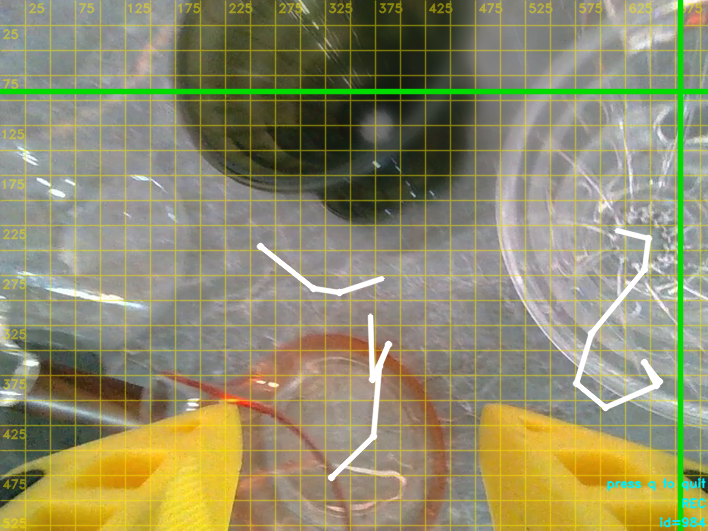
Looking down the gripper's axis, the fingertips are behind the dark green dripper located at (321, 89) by 13.8 cm.
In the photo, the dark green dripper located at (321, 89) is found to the left of the gripper.
